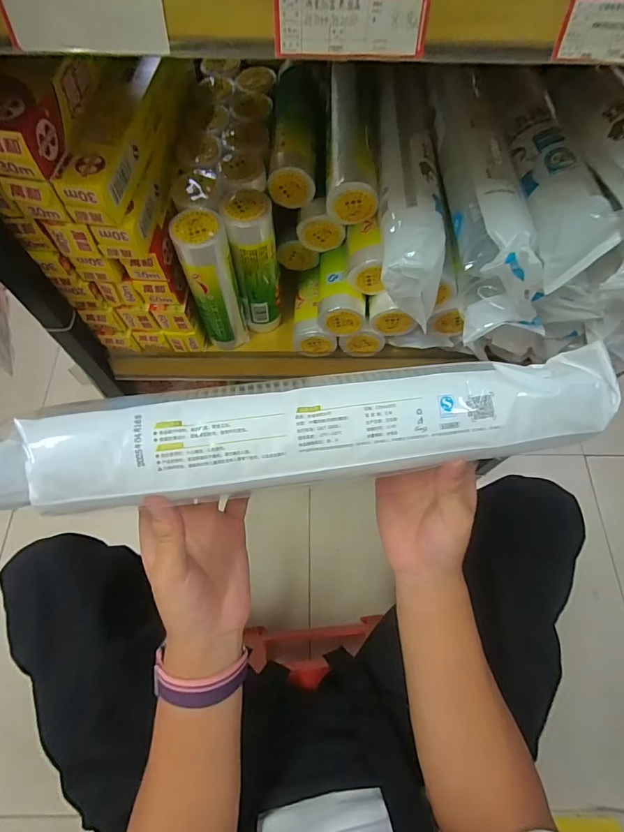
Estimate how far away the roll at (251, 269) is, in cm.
55.5
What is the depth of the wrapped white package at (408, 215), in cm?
48.7
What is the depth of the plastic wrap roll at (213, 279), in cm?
54.7
